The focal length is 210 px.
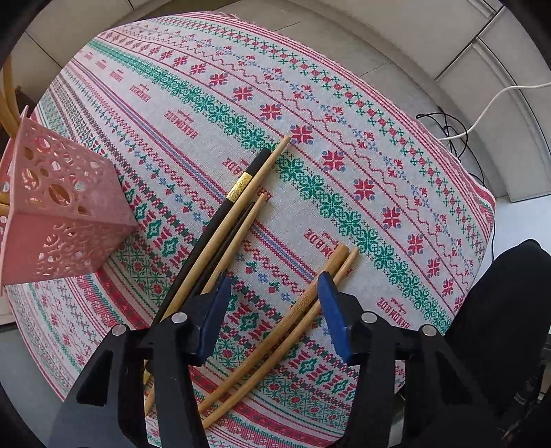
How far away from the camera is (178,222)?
133 millimetres

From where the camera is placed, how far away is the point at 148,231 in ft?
0.431

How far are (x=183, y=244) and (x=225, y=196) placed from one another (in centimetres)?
4.3

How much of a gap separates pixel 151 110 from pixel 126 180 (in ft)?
0.208

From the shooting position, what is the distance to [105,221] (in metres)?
0.094

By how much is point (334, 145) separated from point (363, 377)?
0.136 metres

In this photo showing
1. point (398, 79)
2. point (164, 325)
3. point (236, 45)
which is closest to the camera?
point (164, 325)

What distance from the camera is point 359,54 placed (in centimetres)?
43.9

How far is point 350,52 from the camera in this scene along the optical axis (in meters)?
0.439

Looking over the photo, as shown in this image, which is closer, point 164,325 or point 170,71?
point 164,325

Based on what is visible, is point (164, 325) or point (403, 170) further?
point (403, 170)

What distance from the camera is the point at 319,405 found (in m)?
0.122

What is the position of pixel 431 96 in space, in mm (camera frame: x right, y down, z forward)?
(471, -389, 421)

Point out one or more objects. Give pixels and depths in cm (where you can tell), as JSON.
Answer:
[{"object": "gold band", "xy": [238, 188]}, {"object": "patterned tablecloth", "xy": [310, 145], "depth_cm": 13.7}, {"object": "pink perforated holder", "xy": [65, 214]}]

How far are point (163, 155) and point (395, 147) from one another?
0.576 ft

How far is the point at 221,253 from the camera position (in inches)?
5.04

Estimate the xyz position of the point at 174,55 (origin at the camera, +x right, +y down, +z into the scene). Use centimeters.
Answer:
(-10.2, -17.2, 14.4)

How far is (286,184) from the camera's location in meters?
0.135
